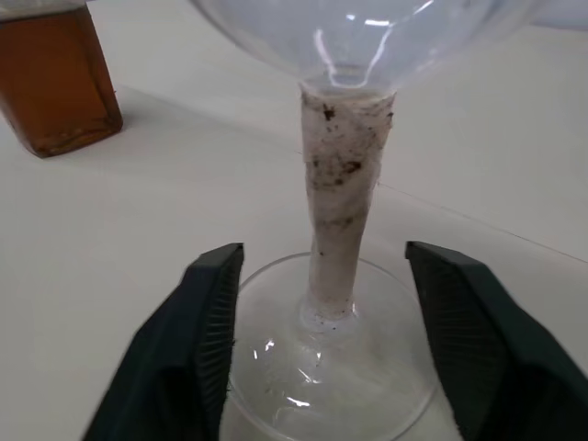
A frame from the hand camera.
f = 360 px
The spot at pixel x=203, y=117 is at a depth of 232 mm.
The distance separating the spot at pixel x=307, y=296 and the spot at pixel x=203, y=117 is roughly 159 mm.
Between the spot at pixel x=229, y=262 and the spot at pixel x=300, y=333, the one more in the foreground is the spot at pixel x=229, y=262.
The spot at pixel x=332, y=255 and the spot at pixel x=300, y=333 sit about 39 mm from each other.
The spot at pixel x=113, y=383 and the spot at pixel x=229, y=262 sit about 35 mm from each other.
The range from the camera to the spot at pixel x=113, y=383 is 62 mm.
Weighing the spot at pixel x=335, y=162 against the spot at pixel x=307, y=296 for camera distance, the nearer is the spot at pixel x=335, y=162.
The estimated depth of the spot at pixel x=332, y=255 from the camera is 84 mm.
